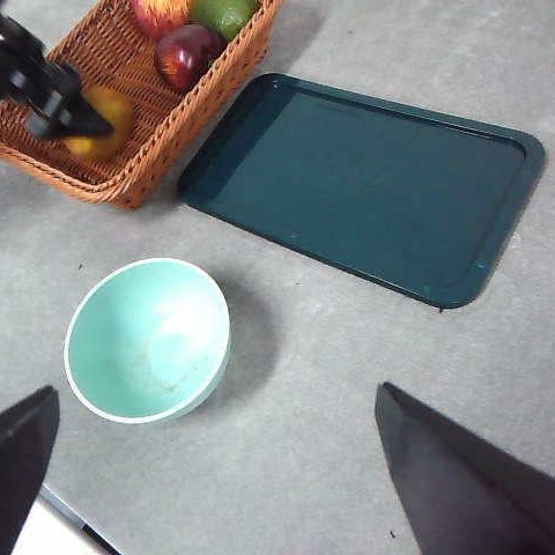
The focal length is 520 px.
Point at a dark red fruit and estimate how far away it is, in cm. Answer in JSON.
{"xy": [189, 52], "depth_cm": 47.2}
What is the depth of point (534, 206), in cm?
38.3
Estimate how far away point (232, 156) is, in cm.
48.1
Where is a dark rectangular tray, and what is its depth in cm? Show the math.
Pixel: (365, 184)
Edge pixels: (224, 117), (512, 233)
Apparent span = √((512 - 224)² + (233 - 117)²) = 310 px
True span ≈ 27.1 cm
Depth = focal length · true span / apparent span = 520 · 27.1 / 310 = 45.5 cm
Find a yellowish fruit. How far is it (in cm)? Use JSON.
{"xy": [112, 106], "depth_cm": 49.1}
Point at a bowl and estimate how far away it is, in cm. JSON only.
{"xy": [149, 337], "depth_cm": 41.2}
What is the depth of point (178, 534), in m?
0.342
